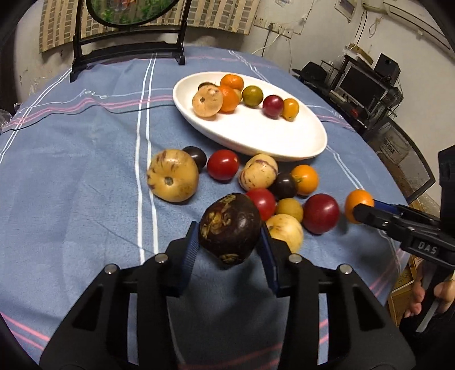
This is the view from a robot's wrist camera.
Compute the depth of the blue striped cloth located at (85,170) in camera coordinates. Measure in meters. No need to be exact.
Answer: 0.14 m
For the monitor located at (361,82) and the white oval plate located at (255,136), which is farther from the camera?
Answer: The monitor
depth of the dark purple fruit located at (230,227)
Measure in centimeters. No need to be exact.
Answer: 10 cm
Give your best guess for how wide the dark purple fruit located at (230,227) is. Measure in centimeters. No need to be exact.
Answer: 4 cm
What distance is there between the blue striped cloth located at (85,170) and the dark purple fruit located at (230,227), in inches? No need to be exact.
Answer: 6 in
